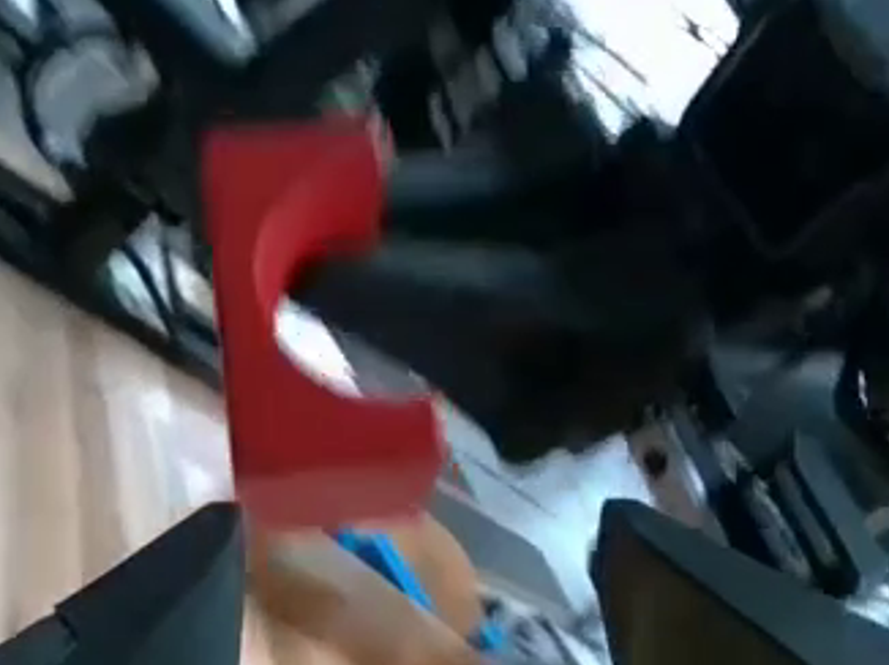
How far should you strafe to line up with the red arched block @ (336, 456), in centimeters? Left: 1.0 cm
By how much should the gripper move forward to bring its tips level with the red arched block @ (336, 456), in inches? ~0.6 in
